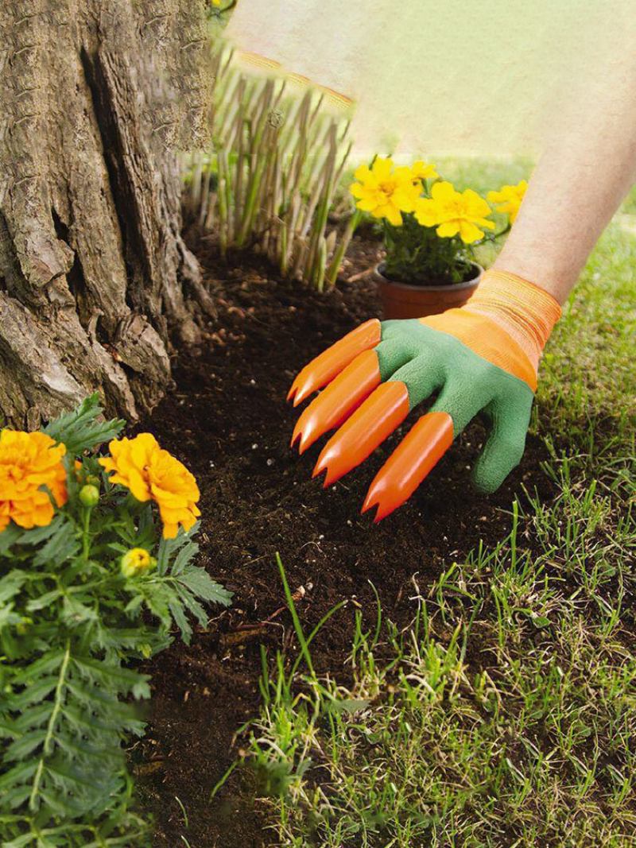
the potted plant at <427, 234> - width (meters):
0.142
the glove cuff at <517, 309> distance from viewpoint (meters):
1.027
